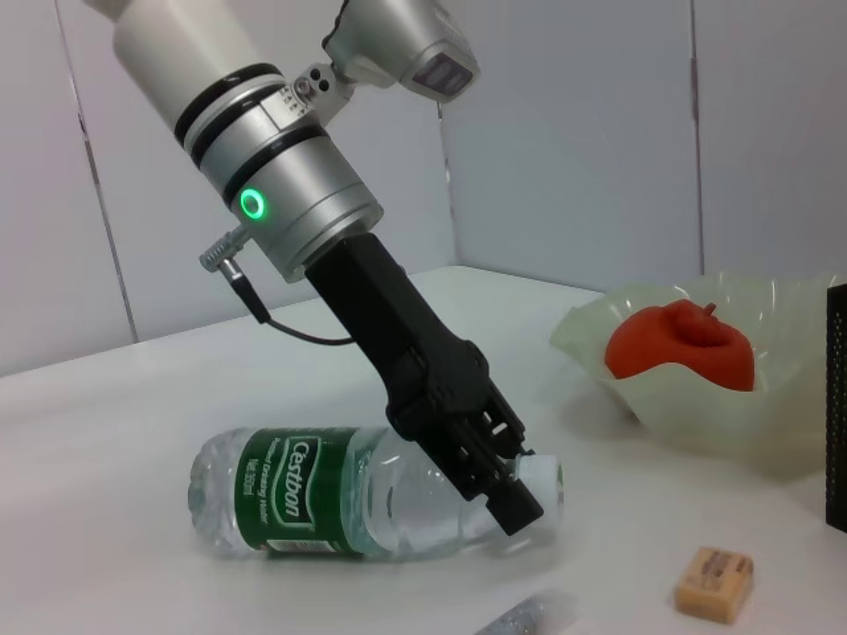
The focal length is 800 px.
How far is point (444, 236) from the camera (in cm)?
102.6
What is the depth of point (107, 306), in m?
0.840
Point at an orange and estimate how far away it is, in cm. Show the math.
Location: (682, 347)
Edge pixels: (612, 335), (751, 349)
Apparent size = sqrt((751 - 612)^2 + (349 - 335)^2) = 140 px
Physical size ≈ 8.1 cm
Distance = focal length * physical size / apparent size = 800 * 8.1 / 140 = 46.3 cm
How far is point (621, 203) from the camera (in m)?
0.751
